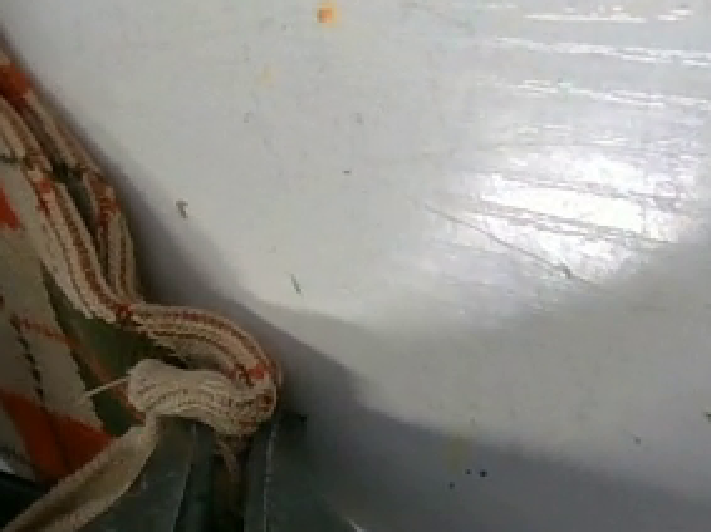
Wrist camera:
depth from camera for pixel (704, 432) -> About 0.101 m
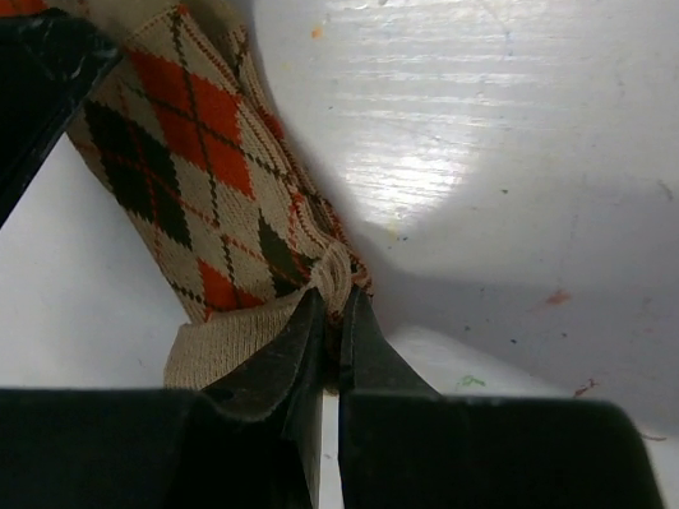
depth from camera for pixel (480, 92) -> About 0.115 m
